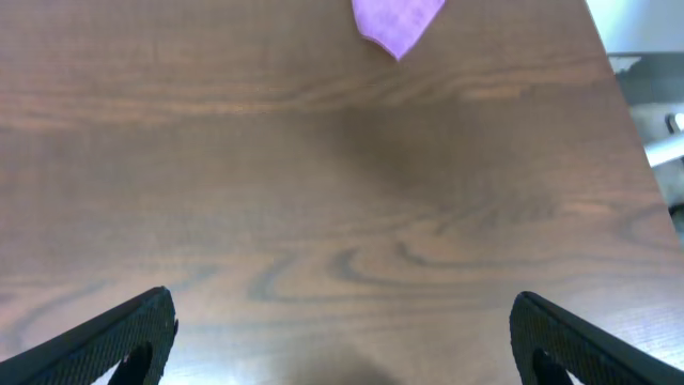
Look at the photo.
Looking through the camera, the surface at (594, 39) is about 54.6 cm away.
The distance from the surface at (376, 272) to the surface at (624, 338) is 32.1 cm.
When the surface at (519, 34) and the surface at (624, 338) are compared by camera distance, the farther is the surface at (519, 34).
